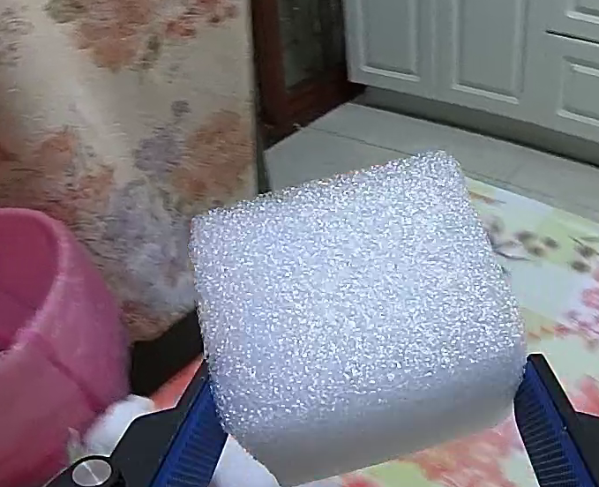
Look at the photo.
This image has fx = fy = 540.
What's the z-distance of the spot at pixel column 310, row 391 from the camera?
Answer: 105 mm.
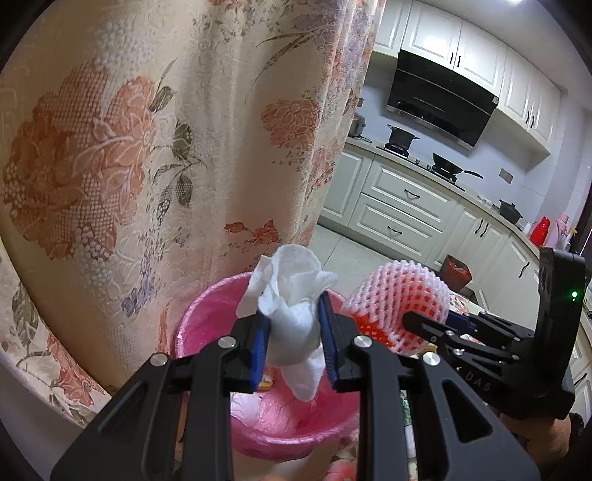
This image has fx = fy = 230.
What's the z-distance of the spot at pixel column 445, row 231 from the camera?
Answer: 1501 mm.
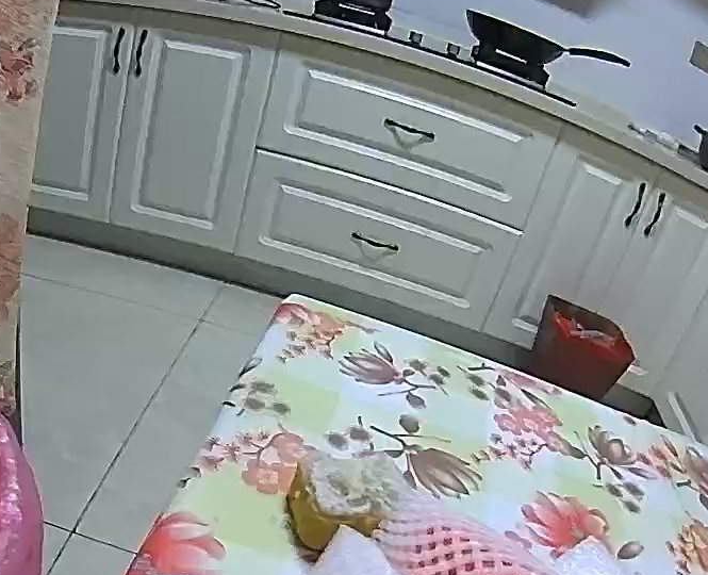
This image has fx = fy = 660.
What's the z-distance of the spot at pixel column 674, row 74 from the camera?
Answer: 2015 mm.
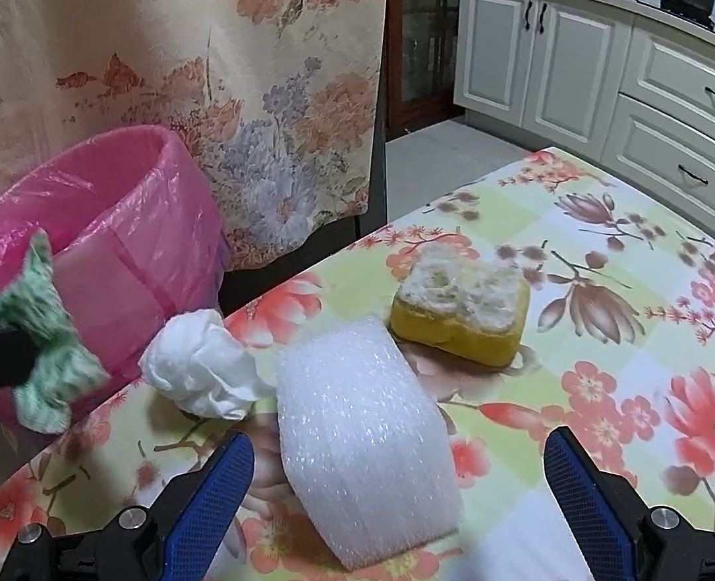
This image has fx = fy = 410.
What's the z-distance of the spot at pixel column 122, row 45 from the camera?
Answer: 276 mm.
